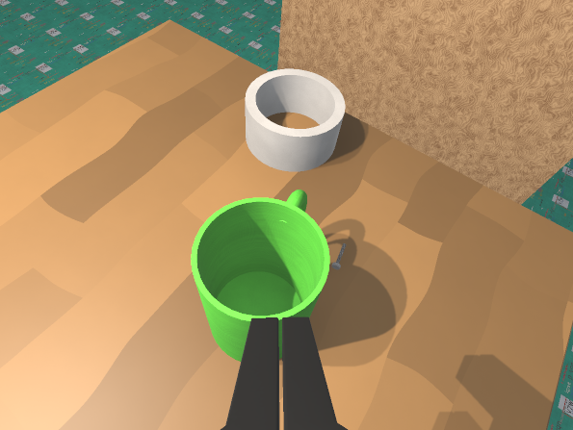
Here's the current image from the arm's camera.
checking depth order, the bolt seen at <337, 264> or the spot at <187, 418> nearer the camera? the spot at <187, 418>
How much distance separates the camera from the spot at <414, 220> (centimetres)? approx. 34.3 centimetres
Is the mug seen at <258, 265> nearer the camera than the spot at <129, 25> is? yes
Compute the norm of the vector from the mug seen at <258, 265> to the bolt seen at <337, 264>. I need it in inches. approx. 2.6 inches
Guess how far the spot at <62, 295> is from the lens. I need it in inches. approx. 10.9 inches
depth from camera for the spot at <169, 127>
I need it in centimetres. approx. 38.2 centimetres
